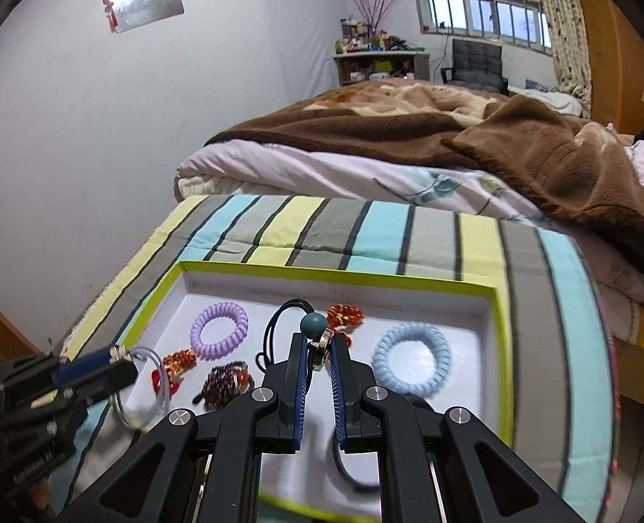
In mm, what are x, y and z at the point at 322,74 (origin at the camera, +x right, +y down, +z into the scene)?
(13, -1526, 1804)

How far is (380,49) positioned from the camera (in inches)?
69.08

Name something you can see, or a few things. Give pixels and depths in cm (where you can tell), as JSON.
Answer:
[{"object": "teal bead", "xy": [311, 324], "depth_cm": 12.0}, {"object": "green-rimmed white tray", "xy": [498, 331], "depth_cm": 14.2}, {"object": "blue coil band", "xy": [412, 356]}, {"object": "purple coil band", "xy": [219, 326]}]

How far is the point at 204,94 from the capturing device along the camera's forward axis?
43.99 inches

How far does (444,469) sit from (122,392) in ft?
0.78

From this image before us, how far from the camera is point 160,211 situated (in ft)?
3.82

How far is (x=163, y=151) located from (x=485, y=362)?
55.35 inches

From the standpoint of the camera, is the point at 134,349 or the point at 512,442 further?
the point at 134,349

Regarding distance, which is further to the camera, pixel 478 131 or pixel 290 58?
pixel 290 58

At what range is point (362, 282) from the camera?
0.629 ft

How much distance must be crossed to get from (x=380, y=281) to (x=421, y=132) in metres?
0.52

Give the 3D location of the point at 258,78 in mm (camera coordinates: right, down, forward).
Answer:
(-385, -1145, 1355)

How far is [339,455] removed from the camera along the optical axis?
5.05 inches

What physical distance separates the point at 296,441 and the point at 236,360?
0.14m

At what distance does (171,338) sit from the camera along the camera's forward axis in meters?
0.21

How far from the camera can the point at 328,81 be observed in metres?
1.89

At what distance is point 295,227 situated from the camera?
0.28 meters

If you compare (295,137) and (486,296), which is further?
(295,137)
